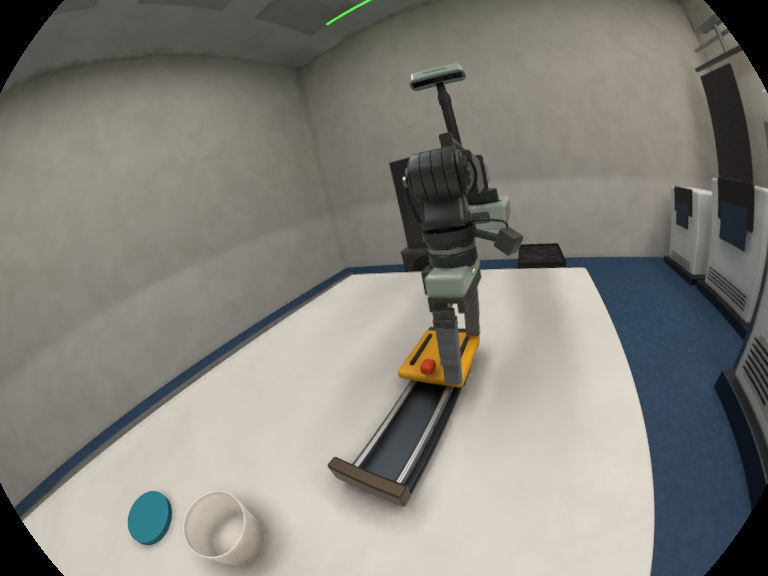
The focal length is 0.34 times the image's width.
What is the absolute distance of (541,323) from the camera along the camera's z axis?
0.481 meters

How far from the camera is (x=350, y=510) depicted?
0.740 feet

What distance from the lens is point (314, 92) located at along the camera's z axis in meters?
3.608

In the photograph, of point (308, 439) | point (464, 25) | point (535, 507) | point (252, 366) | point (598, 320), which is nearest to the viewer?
point (535, 507)

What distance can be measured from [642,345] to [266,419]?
2.161 meters

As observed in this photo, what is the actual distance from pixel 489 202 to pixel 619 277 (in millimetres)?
2474

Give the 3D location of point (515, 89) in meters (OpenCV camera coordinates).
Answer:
(1.661, -2.508, 2.304)

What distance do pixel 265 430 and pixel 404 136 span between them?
386.6 centimetres

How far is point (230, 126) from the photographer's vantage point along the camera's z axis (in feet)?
8.794

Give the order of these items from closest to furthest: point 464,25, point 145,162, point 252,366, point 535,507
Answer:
point 535,507 → point 252,366 → point 145,162 → point 464,25

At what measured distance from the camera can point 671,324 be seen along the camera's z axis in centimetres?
112.7

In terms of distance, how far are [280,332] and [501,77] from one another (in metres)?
3.709

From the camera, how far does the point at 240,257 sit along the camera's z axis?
10.000ft

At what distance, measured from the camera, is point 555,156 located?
8.061 ft

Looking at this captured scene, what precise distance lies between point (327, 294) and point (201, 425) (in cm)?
66.3

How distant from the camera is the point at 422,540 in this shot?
0.176 meters

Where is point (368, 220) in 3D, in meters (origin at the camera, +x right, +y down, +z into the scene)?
(-0.259, -1.128, 4.235)

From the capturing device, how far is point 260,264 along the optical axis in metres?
3.322

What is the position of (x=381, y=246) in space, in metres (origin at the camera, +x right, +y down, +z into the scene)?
(-0.042, -0.697, 4.325)

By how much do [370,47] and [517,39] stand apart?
2.207 meters

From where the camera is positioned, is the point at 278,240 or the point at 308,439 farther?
the point at 278,240

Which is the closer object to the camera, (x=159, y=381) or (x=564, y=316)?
(x=564, y=316)
